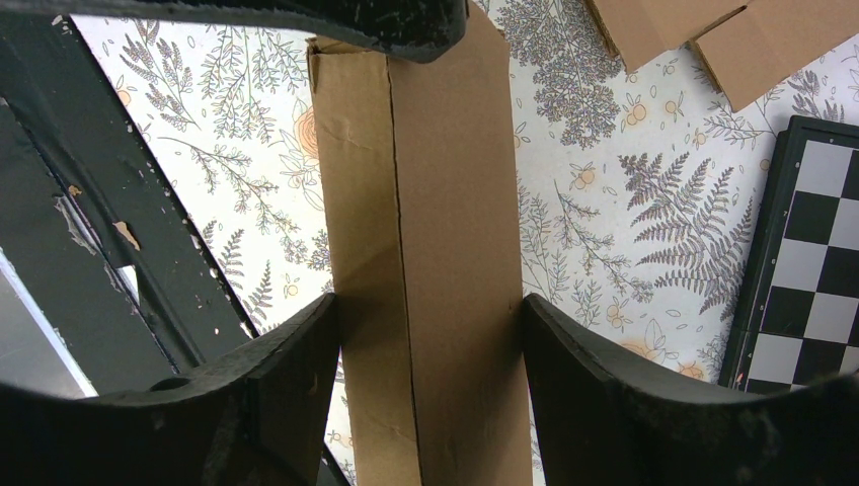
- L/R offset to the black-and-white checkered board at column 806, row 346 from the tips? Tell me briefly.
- 28.3 centimetres right, more or less.
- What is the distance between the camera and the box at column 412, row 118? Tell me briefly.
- It's 10.6 centimetres away.
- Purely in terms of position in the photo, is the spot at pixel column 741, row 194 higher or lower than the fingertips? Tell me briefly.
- The spot at pixel column 741, row 194 is higher in the photo.
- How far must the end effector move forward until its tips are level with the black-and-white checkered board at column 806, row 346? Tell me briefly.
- Still 7.1 centimetres.
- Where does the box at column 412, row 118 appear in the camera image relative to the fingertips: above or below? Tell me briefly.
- In the camera image, the box at column 412, row 118 is above the fingertips.
